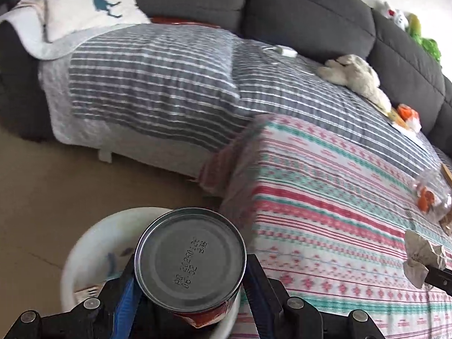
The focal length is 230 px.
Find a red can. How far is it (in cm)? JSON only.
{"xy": [190, 261], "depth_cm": 9.8}
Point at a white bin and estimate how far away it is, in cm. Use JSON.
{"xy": [84, 248], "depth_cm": 22.6}
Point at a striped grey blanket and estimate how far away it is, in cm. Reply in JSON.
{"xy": [165, 74], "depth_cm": 42.4}
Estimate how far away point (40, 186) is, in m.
0.576
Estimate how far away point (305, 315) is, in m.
0.064
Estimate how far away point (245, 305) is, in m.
0.212
